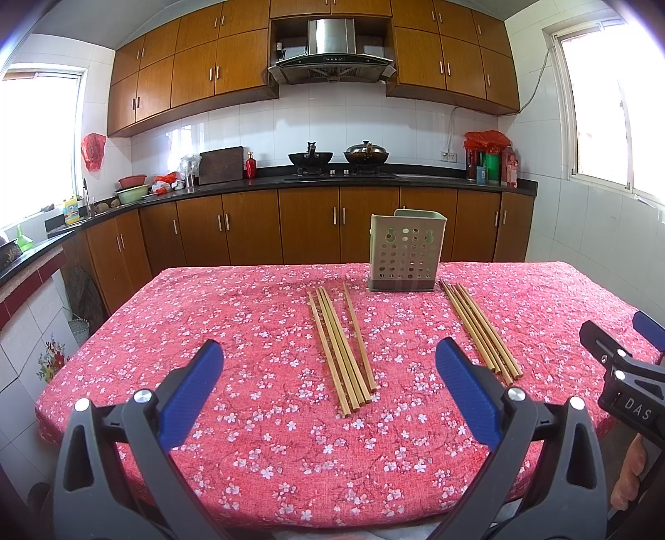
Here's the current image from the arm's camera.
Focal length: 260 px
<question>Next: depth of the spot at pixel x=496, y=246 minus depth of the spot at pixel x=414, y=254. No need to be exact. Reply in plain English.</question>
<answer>How much farther the spot at pixel x=496, y=246 is than the spot at pixel x=414, y=254 from the camera: 1.2 metres.</answer>
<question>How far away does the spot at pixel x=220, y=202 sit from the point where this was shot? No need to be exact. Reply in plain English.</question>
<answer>Judging by eye, the spot at pixel x=220, y=202 is 1.5 metres from the camera.</answer>
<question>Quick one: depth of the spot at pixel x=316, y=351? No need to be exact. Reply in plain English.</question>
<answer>Judging by eye, the spot at pixel x=316, y=351 is 0.3 metres from the camera.</answer>
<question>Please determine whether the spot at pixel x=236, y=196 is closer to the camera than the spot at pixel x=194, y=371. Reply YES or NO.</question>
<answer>NO.</answer>
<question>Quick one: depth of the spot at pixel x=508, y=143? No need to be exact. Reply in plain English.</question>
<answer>Measured from the camera, the spot at pixel x=508, y=143 is 1.6 metres away.</answer>
